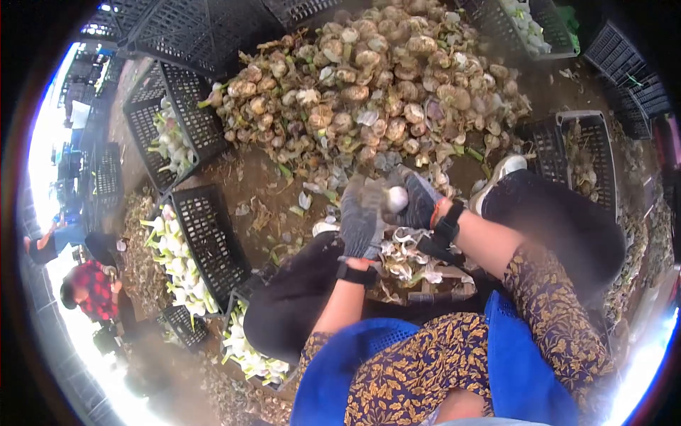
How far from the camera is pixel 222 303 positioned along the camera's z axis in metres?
0.61

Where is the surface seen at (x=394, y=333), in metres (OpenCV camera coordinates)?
(0.064, 0.187, 0.323)

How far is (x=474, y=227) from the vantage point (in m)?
0.30

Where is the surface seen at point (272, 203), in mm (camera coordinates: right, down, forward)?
(-272, -53, 676)

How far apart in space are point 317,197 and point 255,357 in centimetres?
59.1

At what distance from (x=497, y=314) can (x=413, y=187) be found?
0.24m

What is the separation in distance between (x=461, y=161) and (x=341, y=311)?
0.52 metres

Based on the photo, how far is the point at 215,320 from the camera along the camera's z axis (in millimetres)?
939

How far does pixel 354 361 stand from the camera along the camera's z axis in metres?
0.29

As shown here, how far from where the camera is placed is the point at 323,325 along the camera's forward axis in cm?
30.5

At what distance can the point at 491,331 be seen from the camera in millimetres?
191

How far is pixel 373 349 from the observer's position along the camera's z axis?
1.018ft

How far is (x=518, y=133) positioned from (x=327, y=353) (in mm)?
736

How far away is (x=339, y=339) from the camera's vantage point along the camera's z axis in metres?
0.27

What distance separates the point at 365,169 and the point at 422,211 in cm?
28.9

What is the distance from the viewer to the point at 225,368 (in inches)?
41.76

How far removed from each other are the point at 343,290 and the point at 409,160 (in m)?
0.41

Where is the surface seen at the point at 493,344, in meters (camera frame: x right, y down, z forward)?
(0.149, 0.135, 0.173)
